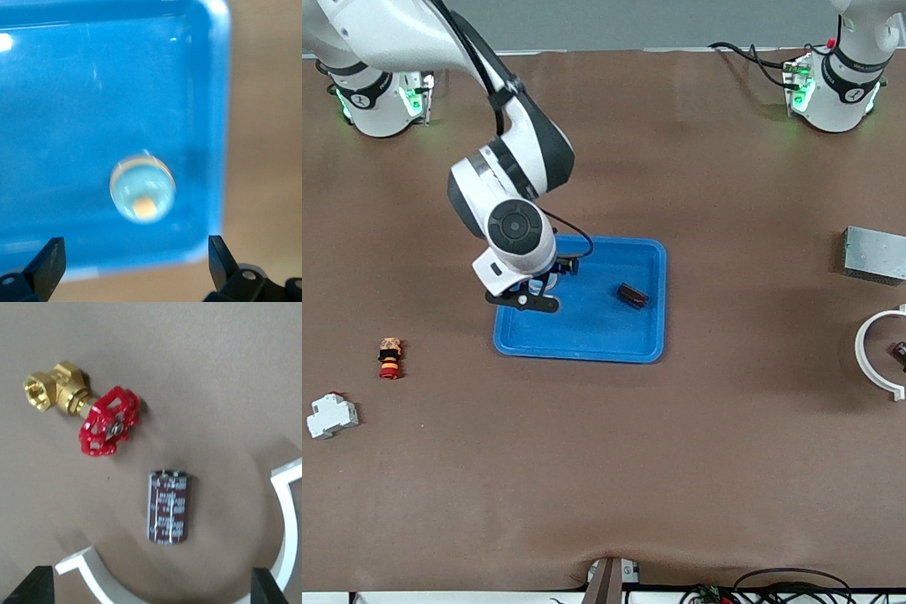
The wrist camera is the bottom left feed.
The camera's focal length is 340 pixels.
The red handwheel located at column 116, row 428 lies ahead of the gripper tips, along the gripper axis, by 0.063 meters.
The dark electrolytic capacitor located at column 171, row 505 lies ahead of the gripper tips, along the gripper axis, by 0.060 meters.
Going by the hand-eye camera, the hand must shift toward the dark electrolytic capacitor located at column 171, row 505 up.
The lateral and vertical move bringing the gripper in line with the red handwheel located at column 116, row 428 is 0.027 meters left and 0.077 meters up.
